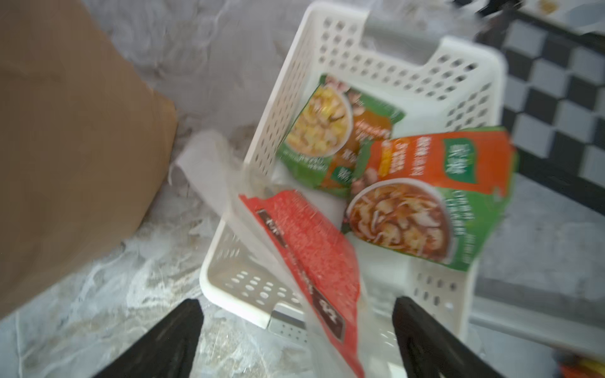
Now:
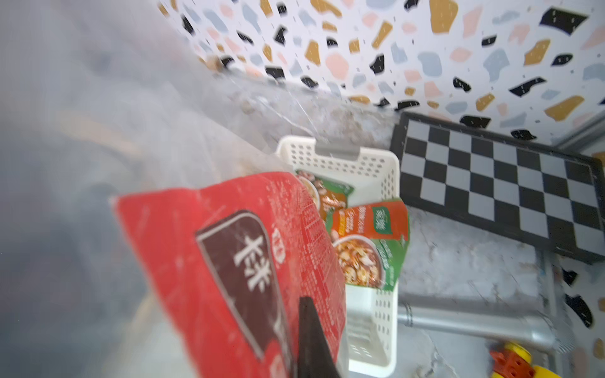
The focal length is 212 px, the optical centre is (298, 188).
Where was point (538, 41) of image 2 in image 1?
out of view
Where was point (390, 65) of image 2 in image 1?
out of view
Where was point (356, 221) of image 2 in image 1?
[411, 158]
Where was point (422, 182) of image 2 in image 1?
[516, 121]
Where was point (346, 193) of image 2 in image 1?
[393, 119]
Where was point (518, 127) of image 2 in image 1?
out of view
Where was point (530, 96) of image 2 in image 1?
out of view
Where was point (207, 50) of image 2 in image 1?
out of view
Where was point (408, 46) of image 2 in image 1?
out of view
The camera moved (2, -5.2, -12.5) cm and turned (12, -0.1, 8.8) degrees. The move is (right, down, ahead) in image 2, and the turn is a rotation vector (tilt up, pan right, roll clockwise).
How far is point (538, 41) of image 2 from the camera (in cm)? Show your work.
In image 1: out of view, so can't triangulate
Depth by eye ≈ 34.0 cm
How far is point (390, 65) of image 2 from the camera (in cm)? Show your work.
In image 1: out of view, so can't triangulate
Depth by eye ≈ 45.4 cm
